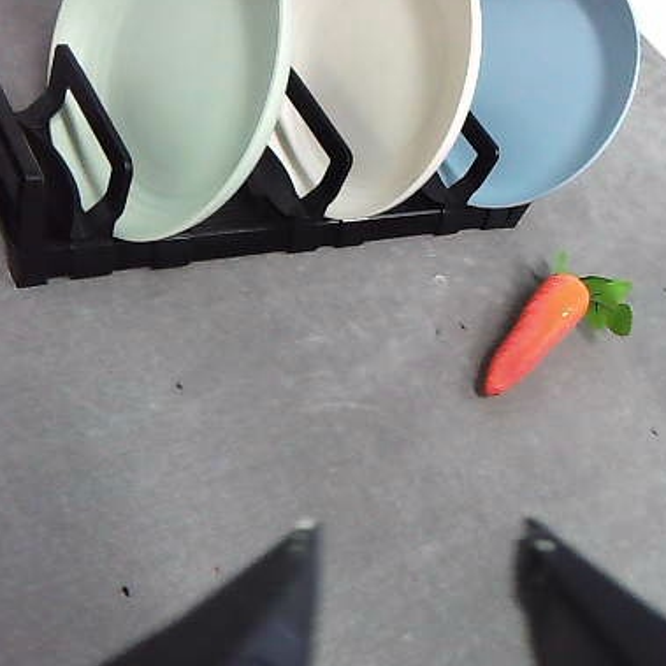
The black plate rack near (x=58, y=236) is to the right of the end effector, true?
(A) Yes
(B) No
-> B
if the hand moves 200 mm straight ahead, does it still fall short of the black plate rack near (x=58, y=236)
(A) No
(B) Yes
-> B
